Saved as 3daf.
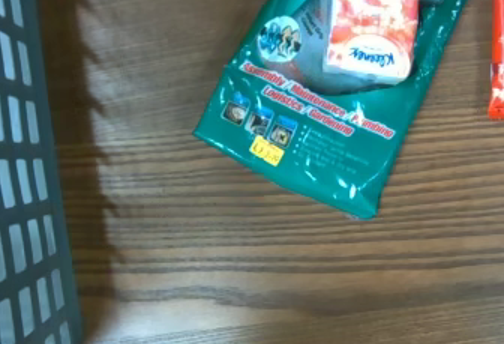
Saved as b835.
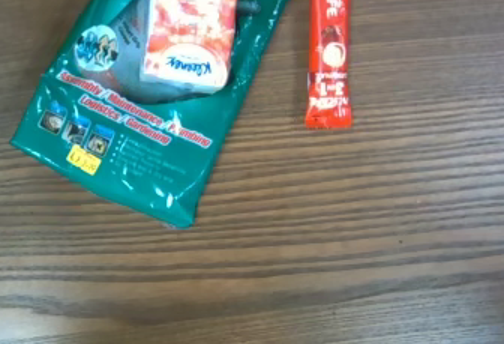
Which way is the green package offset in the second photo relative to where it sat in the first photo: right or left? Left.
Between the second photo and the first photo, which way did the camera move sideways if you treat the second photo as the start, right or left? Left.
